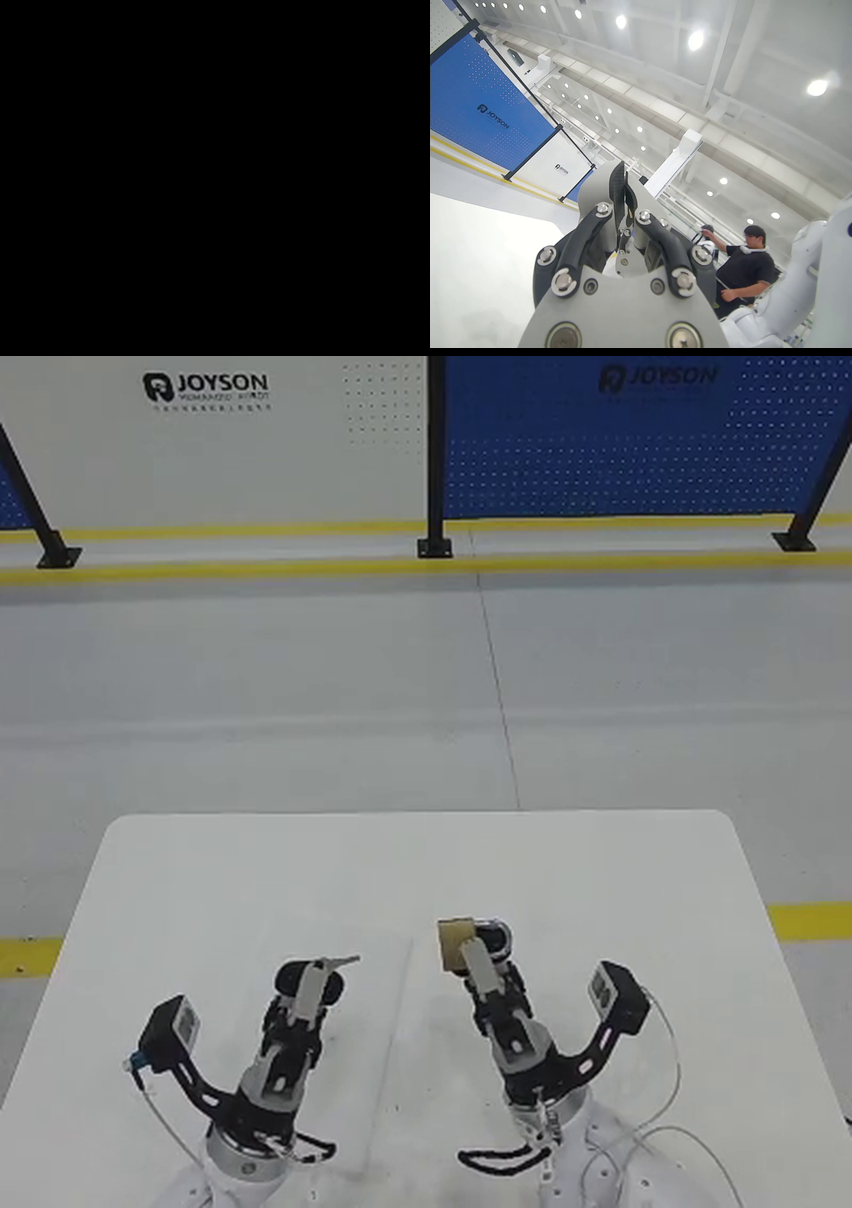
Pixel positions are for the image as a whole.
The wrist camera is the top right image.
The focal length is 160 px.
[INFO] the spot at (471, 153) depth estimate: 174.5 cm
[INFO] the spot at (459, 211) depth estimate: 35.8 cm
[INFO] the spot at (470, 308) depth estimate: 21.6 cm
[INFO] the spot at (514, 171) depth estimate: 229.9 cm
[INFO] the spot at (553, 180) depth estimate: 304.6 cm
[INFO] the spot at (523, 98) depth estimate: 183.7 cm
